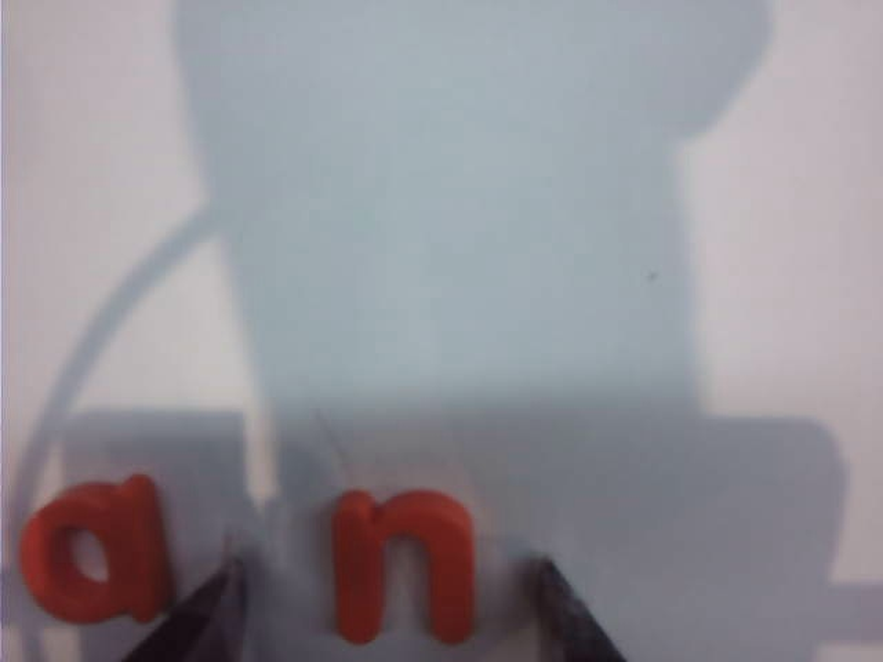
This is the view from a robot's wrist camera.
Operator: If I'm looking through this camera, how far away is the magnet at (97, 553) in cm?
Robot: 9.9 centimeters.
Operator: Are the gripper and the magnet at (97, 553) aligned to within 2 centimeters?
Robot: No.
